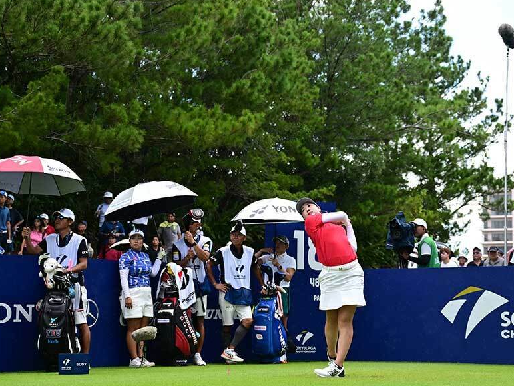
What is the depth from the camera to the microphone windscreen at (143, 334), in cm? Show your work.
Opposite edges: (131, 336), (157, 331)
Physical size across the view: about 34.1 cm
Size in the image = sqrt((157 - 131)^2 + (336 - 331)^2) = 26 px
Focal length: about 940 px
Depth = focal length * physical size / size in the image = 940 * 34.1 / 26 = 1232.8 cm
